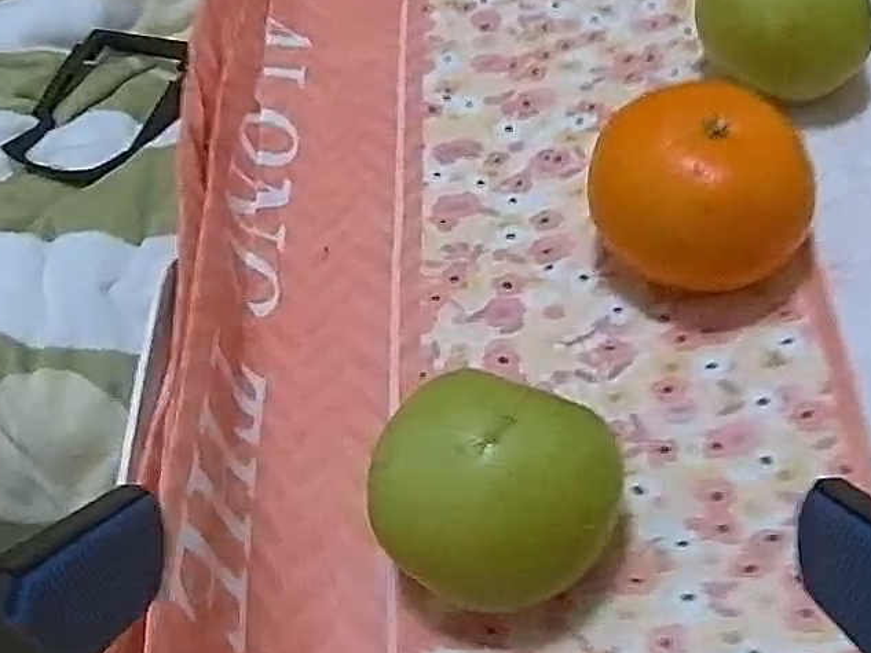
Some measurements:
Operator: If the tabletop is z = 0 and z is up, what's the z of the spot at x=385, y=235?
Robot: Its height is 0.0 centimetres.
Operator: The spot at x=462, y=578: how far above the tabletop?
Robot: Its height is 2.9 centimetres.
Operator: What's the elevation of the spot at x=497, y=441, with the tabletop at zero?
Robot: Its height is 4.5 centimetres.
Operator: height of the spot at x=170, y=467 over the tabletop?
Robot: Its height is 3.8 centimetres.
